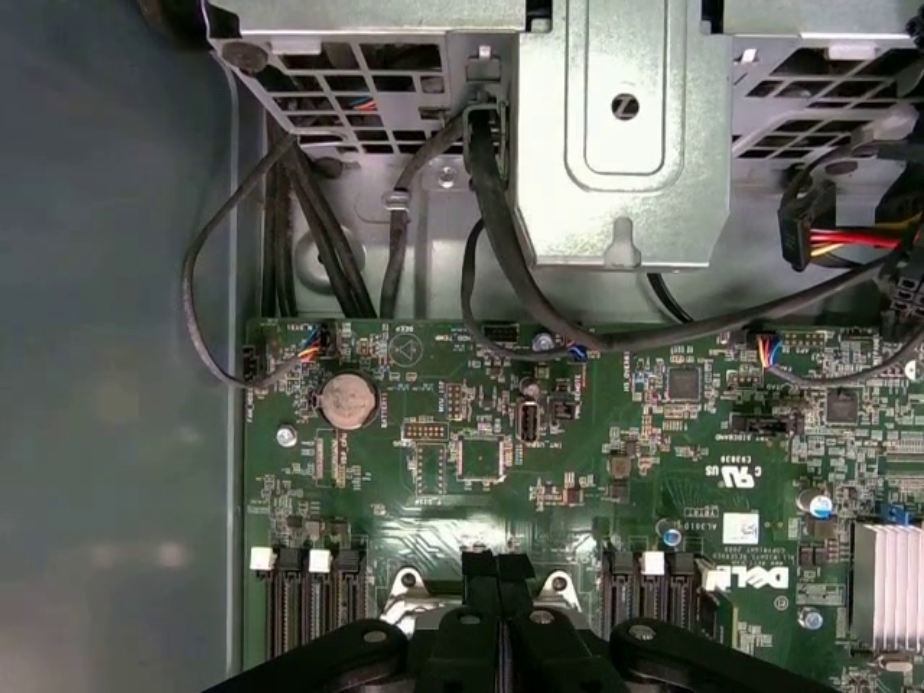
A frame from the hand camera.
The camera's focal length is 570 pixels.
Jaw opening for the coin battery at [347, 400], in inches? 0.9 inches
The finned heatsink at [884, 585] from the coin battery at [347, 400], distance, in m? 0.202 metres
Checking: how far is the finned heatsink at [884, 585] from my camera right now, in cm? 20.0 centimetres
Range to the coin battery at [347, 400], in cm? 20.6 centimetres
